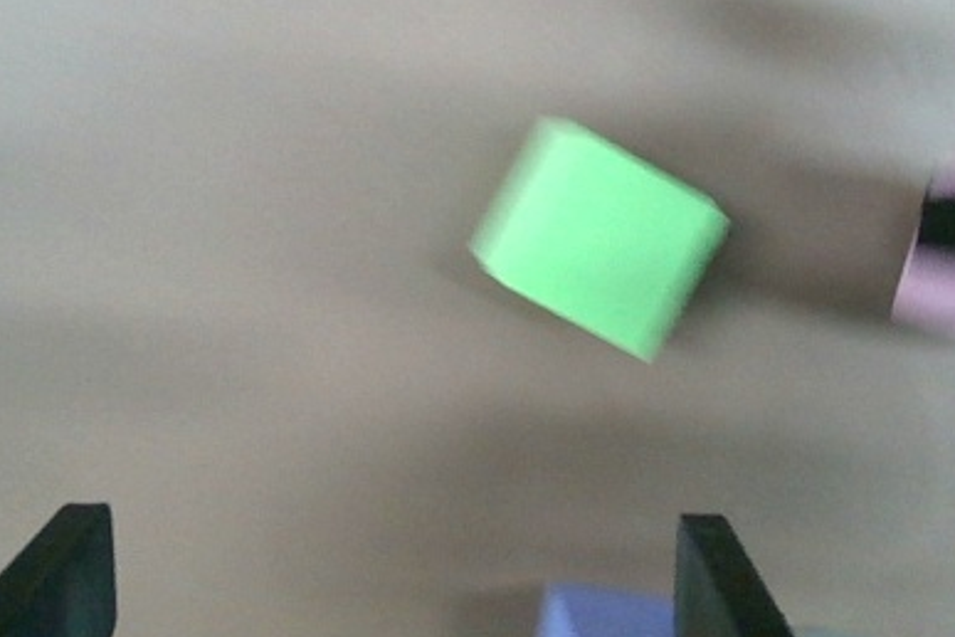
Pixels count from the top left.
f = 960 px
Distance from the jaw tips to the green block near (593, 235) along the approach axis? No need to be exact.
16 cm

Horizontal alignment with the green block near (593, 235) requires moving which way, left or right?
right

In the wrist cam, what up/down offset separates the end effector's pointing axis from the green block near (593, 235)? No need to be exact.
up 4 cm

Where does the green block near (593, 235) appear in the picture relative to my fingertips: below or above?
above

